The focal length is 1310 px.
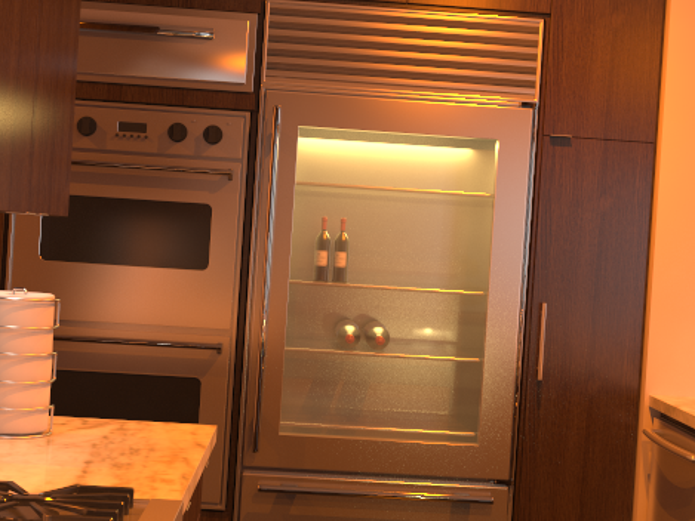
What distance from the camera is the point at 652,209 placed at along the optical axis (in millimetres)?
4356

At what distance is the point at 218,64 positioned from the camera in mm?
4273

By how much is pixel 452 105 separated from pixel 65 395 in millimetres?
1572

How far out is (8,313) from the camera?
8.81 ft

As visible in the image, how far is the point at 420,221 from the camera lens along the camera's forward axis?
432 centimetres

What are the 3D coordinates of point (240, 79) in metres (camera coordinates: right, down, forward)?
(-0.35, -0.59, 4.27)

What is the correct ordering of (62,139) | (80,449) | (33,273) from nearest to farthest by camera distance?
(80,449), (62,139), (33,273)

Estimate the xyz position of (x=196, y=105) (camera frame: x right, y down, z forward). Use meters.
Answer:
(-0.49, -0.50, 4.29)

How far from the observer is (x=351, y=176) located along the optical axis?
14.1 ft

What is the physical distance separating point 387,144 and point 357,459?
104cm

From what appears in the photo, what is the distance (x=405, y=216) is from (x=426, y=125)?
1.01 ft

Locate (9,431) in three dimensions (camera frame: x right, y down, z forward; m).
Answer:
(-0.69, 0.35, 2.69)

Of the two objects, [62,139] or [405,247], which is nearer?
[62,139]

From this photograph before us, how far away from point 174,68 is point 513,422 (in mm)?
1602

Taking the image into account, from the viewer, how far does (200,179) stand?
4282 mm

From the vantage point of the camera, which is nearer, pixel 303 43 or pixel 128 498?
pixel 128 498

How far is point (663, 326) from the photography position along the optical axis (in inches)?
170

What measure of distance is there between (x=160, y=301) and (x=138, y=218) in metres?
0.28

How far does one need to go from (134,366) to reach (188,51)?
40.9 inches

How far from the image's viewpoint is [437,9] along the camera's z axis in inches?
170

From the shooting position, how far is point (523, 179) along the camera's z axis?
4301mm

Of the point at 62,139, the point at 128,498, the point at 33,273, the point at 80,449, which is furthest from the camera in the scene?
the point at 33,273

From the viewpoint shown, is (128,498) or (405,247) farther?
(405,247)
